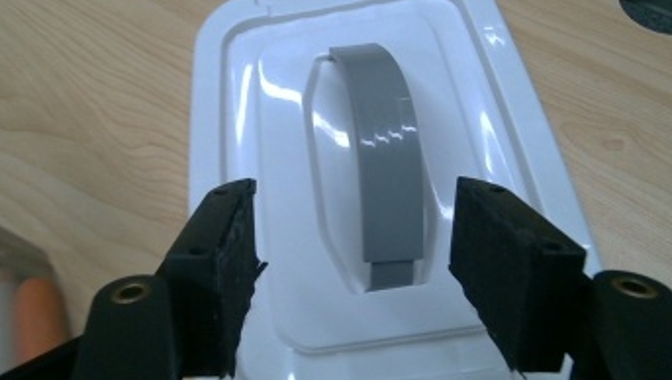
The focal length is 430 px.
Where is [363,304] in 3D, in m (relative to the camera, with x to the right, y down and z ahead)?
(0.011, 0.047, 0.176)

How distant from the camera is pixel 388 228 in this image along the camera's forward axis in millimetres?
166

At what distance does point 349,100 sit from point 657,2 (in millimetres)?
198

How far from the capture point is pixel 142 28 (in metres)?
0.26

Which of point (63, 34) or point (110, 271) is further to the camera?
point (63, 34)

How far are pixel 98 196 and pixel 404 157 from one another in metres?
0.16

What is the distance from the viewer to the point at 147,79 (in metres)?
0.24

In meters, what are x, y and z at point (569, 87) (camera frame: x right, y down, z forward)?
(0.117, -0.052, 0.217)

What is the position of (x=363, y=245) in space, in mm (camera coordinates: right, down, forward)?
(11, 22, 169)

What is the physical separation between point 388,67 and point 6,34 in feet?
0.87

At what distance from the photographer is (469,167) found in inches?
7.68

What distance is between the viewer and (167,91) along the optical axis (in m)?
0.24

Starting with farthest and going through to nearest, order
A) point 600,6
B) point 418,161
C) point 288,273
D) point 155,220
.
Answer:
point 600,6
point 155,220
point 288,273
point 418,161

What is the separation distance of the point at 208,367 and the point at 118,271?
0.15 meters

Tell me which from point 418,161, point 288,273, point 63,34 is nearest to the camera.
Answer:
point 418,161

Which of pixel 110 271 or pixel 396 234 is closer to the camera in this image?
pixel 396 234

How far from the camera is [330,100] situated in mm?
216

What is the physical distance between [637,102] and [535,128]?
5.8cm

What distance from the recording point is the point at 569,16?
23.3cm

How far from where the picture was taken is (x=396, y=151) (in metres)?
0.16

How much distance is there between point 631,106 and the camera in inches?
8.27

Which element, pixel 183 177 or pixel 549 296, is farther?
pixel 183 177

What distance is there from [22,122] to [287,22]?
0.17 meters
